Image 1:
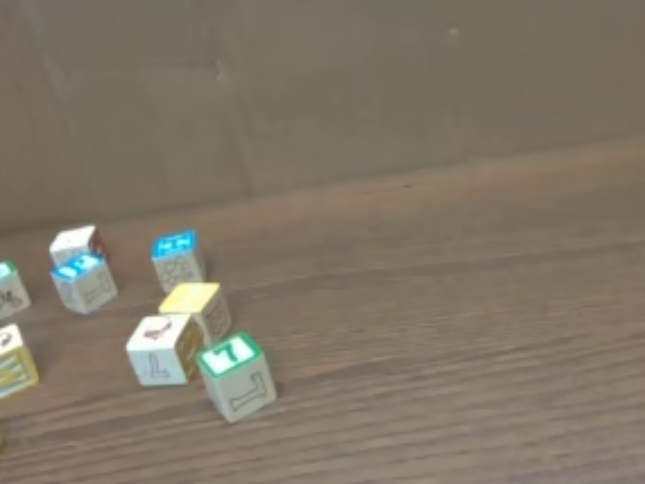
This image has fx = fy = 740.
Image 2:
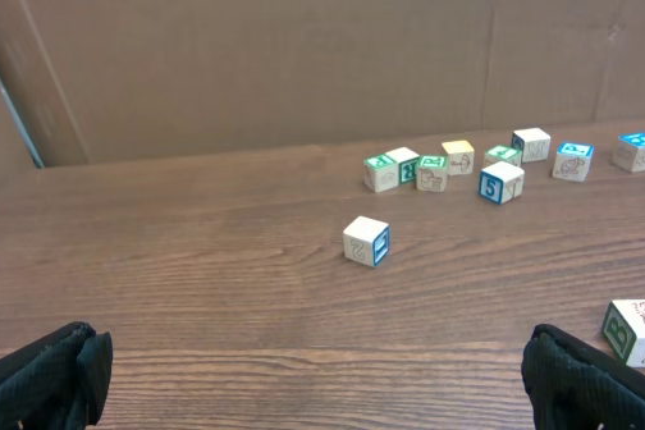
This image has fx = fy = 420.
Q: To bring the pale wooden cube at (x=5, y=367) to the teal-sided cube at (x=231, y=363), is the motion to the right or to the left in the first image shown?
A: Right.
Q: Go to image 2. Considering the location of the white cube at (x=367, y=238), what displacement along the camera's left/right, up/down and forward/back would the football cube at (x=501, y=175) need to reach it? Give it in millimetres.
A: 142 mm left, then 57 mm down, then 58 mm back.
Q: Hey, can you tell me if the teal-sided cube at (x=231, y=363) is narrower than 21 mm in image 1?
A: No.
